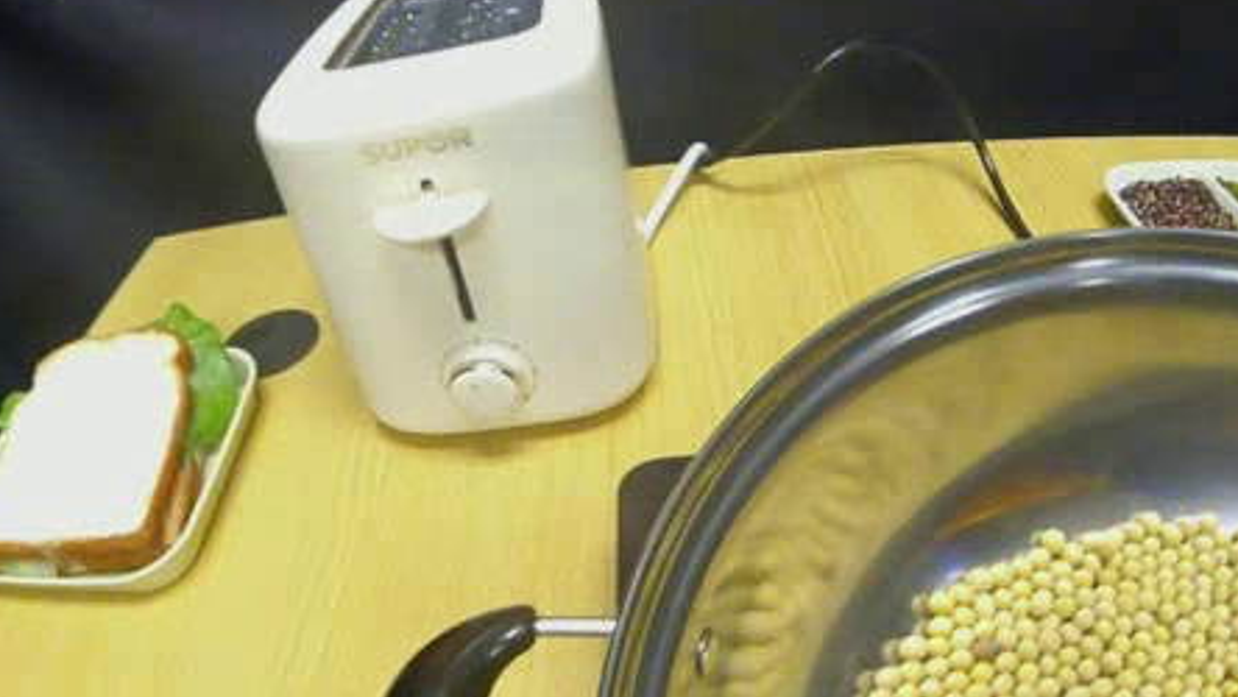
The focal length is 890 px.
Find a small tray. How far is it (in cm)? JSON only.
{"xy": [171, 561], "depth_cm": 30.1}
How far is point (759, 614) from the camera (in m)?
0.164
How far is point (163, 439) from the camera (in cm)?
32.5
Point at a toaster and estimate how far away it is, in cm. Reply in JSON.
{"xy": [455, 199], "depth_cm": 26.6}
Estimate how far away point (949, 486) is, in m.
0.200
